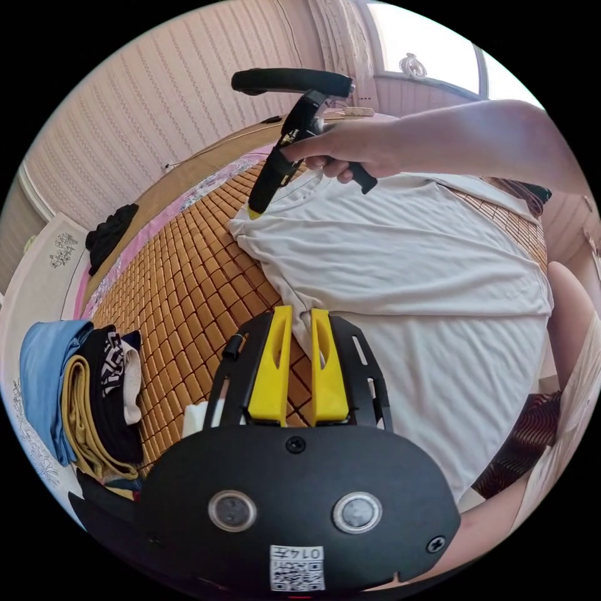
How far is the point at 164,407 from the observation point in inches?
7.81

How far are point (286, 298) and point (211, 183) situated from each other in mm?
594

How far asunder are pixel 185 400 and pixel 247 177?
1.858 ft

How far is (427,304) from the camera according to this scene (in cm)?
18.4

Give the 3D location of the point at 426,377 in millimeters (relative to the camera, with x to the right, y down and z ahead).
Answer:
(135, 76, 157)

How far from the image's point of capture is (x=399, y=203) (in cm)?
26.7

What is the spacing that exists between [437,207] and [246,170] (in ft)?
1.79

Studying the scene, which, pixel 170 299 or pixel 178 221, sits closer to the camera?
pixel 170 299

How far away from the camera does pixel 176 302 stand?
27.0 cm

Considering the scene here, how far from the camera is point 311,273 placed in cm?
23.5

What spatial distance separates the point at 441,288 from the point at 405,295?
5.6 centimetres

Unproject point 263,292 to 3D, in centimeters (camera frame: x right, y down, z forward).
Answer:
(-5.5, -2.2, 24.2)

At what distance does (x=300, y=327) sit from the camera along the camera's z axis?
0.686 ft

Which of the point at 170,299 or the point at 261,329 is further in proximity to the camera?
the point at 170,299

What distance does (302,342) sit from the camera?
0.20 metres

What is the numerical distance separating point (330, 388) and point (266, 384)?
27 mm

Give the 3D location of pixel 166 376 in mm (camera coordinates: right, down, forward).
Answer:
(-218, 109, 218)

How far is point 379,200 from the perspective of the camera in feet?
0.91

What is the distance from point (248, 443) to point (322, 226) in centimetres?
28.9

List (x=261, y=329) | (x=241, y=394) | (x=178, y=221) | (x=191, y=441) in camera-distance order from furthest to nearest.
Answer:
(x=178, y=221)
(x=261, y=329)
(x=241, y=394)
(x=191, y=441)

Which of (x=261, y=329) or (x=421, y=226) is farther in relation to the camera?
(x=421, y=226)

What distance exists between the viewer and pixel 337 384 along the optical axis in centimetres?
7.1

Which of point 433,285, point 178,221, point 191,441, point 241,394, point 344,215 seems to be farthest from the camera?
point 178,221
